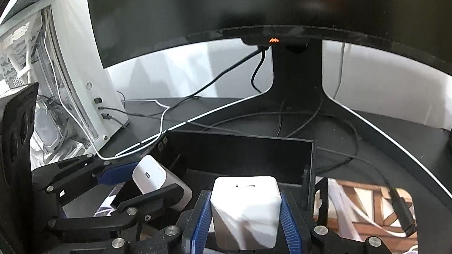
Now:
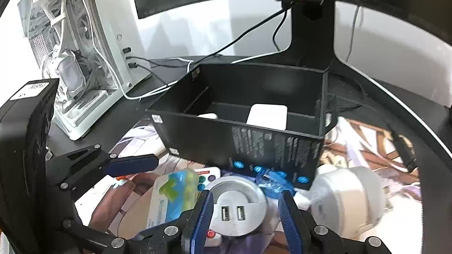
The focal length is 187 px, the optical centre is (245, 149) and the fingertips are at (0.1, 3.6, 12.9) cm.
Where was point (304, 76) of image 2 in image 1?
[291, 146]
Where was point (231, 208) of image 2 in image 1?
out of view
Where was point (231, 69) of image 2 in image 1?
[204, 137]
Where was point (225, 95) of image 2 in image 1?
[200, 163]
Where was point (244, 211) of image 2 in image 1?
out of view
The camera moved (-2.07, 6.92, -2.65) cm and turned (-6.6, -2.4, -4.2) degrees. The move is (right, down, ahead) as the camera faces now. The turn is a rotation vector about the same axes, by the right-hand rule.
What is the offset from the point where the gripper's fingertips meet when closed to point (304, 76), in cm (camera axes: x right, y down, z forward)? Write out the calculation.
Same point in image 1: (291, 146)
Lens distortion: too large to triangulate
Depth by eye ≈ 20.6 cm
Right of the camera ≈ 7.1 cm
Down from the camera ≈ -8.8 cm
Offset = (right, down, depth) − fingertips = (7.1, -8.8, 20.6) − (0.1, 3.6, 12.9) = (7.0, -12.4, 7.7) cm
Between the fingers? no
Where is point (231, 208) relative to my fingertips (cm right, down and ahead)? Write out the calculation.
Same point in image 1: out of view, so can't triangulate
Depth by eye ≈ 15.0 cm
Right of the camera ≈ -1.2 cm
Down from the camera ≈ 4.9 cm
Offset = (right, down, depth) − fingertips = (-1.2, 4.9, 15.0) − (0.1, 3.6, 12.9) = (-1.3, 1.3, 2.1) cm
Between the fingers? no
